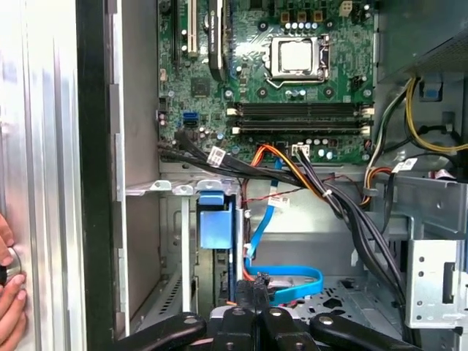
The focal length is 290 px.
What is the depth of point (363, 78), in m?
0.314
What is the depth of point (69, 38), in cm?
35.4
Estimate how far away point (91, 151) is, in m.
0.183
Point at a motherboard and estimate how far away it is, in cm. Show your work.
Pixel: (273, 72)
Endpoints: (159, 81), (372, 81)
Size in pixels = 372 - 159 = 213 px
Physical size: about 24.2 cm
Distance = focal length * physical size / size in pixels = 290 * 24.2 / 213 = 32.9 cm
